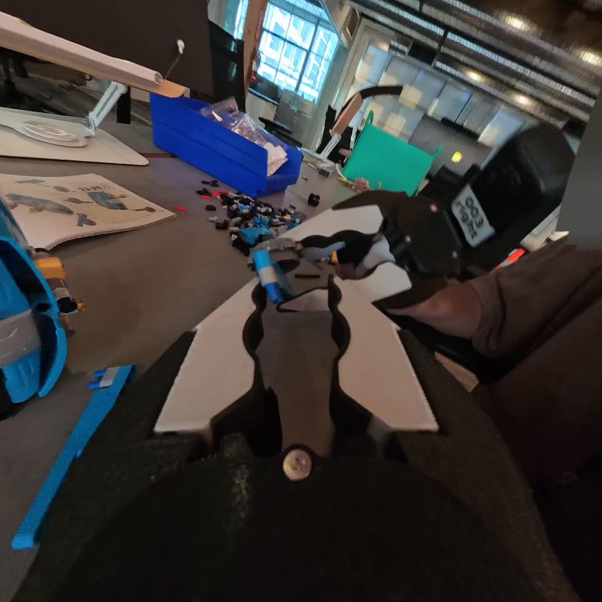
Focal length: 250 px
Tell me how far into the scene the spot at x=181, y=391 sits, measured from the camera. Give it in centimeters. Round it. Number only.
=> 7
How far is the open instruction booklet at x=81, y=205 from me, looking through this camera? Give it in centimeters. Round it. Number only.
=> 29
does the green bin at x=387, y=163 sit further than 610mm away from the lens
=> Yes.
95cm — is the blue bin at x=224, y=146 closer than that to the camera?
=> Yes.
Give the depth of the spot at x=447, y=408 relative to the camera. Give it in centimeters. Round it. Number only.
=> 7
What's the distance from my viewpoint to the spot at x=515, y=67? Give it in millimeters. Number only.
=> 4067
